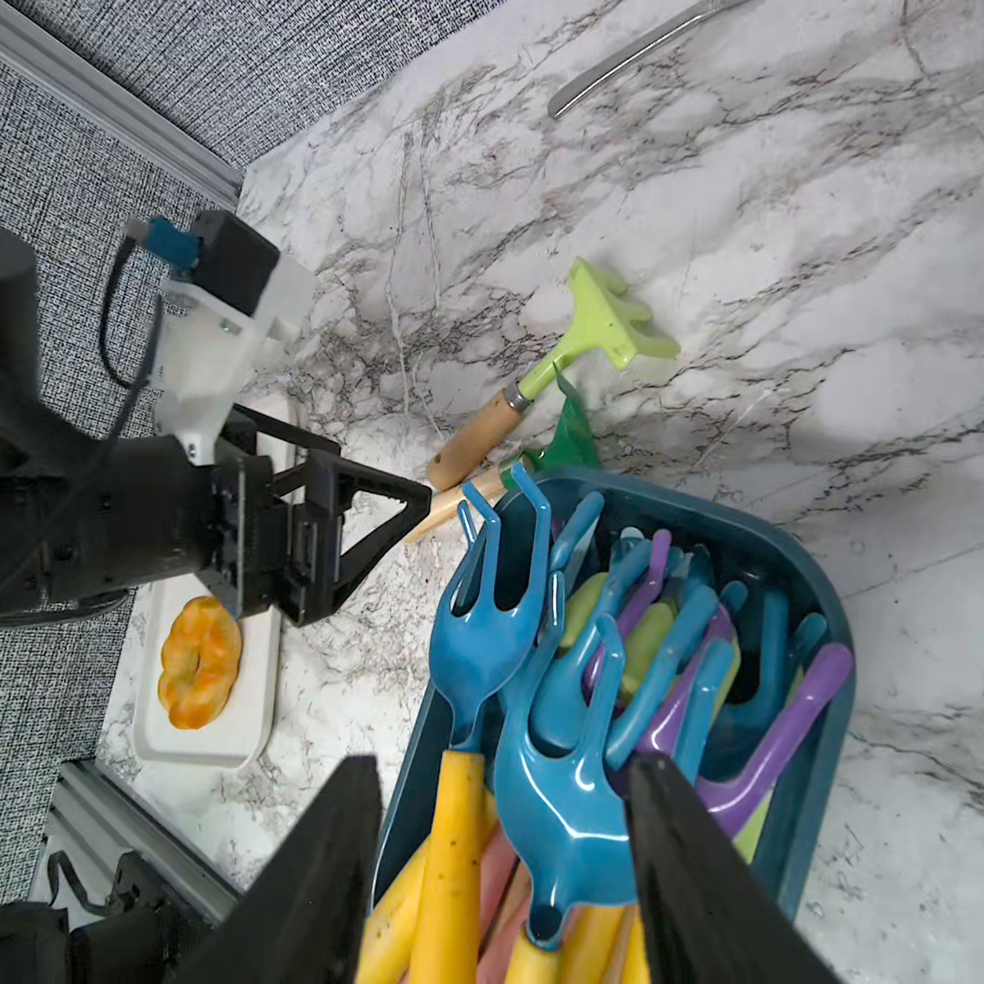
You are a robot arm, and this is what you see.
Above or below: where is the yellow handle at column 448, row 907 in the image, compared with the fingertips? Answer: below
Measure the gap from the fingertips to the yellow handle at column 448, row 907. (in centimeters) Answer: approximately 14.4 centimeters
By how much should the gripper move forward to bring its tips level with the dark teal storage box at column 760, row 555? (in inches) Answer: approximately 4.8 inches
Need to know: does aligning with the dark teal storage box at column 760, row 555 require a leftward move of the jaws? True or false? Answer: false
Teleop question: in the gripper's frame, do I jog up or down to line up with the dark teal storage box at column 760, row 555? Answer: down
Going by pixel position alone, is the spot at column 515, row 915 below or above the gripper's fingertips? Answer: below
